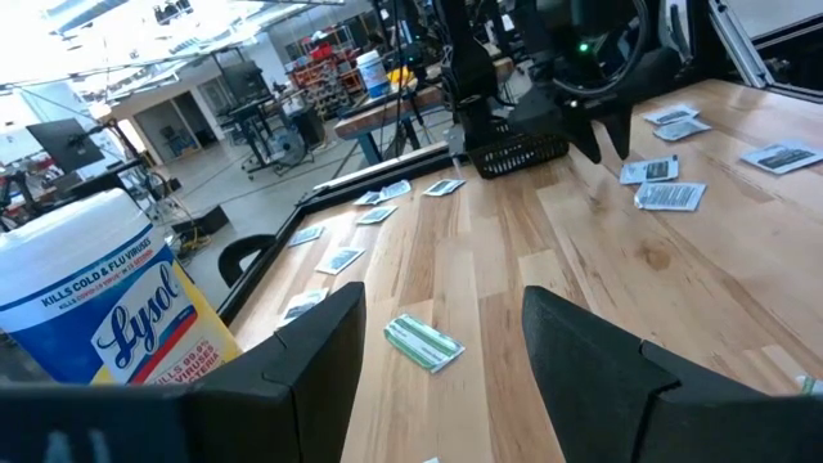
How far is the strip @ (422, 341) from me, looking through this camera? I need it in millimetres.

367 millimetres.

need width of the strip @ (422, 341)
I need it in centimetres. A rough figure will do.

3 centimetres.

